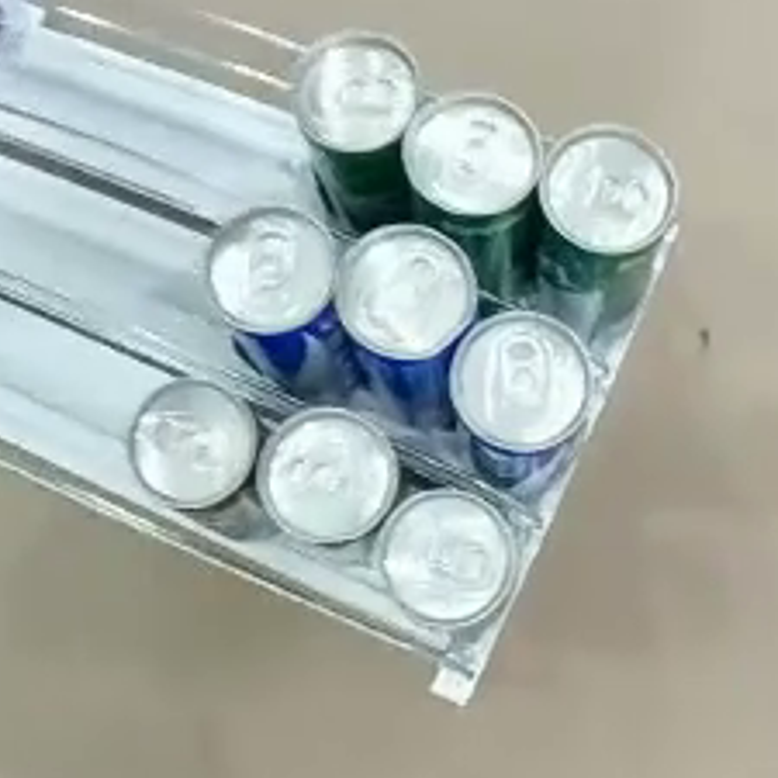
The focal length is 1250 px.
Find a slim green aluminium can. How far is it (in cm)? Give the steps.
Position in the image: (468, 146)
Edge pixels: (413, 198), (530, 198)
Size in the image = 530 - 413 = 117 px
Real size ~ 4.4 cm
Distance = focal length * real size / size in the image = 1250 * 4.4 / 117 = 47.0 cm
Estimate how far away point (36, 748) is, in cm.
60.2
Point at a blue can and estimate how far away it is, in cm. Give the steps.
Position in the image: (409, 295)
Edge pixels: (344, 326), (468, 326)
Size in the image = 468 - 344 = 124 px
Real size ~ 4.6 cm
Distance = focal length * real size / size in the image = 1250 * 4.6 / 124 = 46.4 cm
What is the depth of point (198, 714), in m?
0.593
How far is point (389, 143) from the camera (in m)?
0.460
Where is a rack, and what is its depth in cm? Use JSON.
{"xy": [32, 295], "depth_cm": 61.9}
